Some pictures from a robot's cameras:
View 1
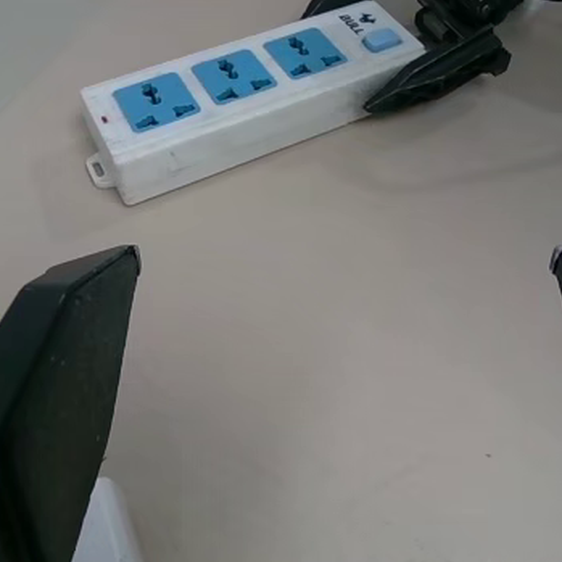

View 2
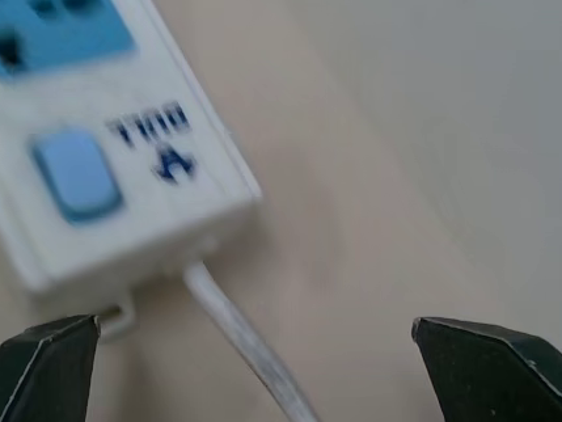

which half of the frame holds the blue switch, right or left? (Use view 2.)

left

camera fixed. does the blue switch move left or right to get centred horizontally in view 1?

left

